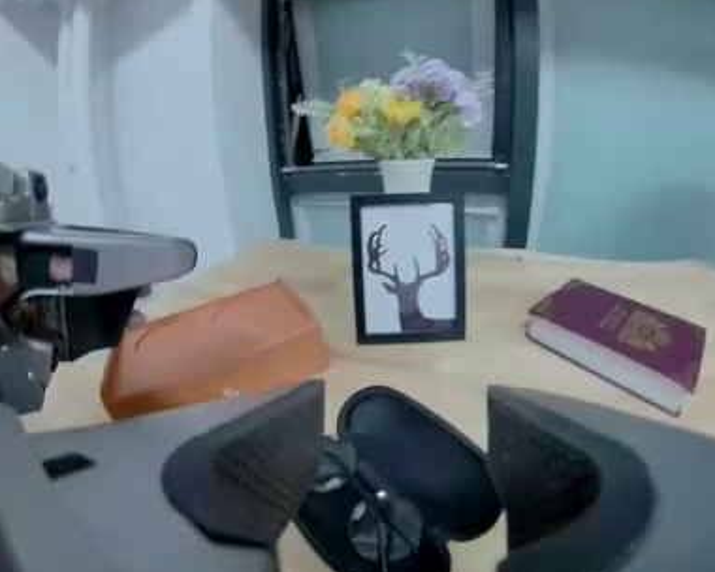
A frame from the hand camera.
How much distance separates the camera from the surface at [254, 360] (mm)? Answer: 307mm
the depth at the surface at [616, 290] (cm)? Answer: 40.5cm
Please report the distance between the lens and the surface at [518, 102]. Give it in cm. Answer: 64.3cm
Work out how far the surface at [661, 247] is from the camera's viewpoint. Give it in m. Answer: 0.725m
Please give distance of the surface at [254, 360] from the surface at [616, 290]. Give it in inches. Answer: 23.8in
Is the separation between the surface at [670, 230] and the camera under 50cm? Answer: no
